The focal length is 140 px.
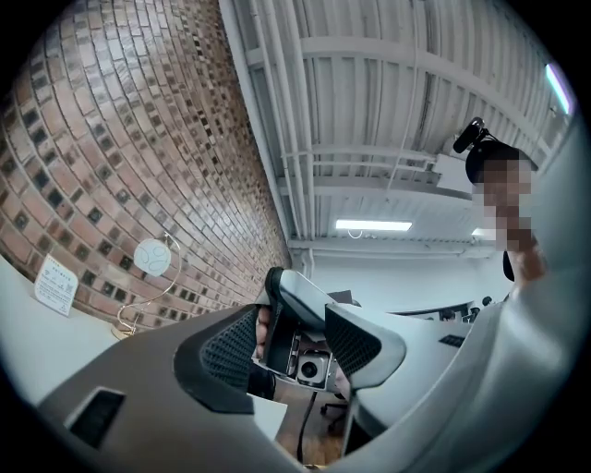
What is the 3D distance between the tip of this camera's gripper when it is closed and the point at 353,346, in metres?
0.056

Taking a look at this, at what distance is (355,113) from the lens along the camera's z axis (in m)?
1.259

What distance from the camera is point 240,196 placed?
1089 mm

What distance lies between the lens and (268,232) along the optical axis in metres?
1.769

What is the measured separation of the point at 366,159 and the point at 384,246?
1.973 meters

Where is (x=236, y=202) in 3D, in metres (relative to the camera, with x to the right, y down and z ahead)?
(-0.437, -0.254, 1.050)

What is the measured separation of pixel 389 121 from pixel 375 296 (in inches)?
124.15

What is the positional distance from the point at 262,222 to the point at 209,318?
1549 mm

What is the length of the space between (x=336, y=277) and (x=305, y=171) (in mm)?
2367

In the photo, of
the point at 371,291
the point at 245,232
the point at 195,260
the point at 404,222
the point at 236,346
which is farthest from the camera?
the point at 371,291

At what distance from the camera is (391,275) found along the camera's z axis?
281.3 cm

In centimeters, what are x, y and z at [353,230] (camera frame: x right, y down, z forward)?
(132.6, -9.3, 287.9)

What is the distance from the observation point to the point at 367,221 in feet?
6.358

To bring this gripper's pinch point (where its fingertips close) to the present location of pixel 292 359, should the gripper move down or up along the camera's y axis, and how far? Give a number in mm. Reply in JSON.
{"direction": "down", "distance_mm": 84}

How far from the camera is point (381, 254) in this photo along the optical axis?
2.851m

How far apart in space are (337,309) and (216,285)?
98.1cm

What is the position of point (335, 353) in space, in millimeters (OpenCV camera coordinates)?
(30, 82, 77)

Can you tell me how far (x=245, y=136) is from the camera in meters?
1.033

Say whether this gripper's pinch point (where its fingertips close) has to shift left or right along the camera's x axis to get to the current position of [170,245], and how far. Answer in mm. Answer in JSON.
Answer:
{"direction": "left", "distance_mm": 567}

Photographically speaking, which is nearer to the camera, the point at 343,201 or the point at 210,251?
the point at 210,251

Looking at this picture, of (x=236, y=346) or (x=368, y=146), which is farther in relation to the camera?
(x=368, y=146)

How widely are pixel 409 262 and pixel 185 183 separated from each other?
14.100ft

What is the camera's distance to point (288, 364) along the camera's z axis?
0.379 ft

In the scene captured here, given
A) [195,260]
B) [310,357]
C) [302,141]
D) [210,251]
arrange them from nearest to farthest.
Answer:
[310,357]
[195,260]
[210,251]
[302,141]

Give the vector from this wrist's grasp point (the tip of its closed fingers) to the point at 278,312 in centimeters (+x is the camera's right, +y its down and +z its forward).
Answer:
(-2.1, 2.4, 1.7)

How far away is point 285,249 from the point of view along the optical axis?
2.743 meters

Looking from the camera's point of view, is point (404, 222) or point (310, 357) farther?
point (404, 222)
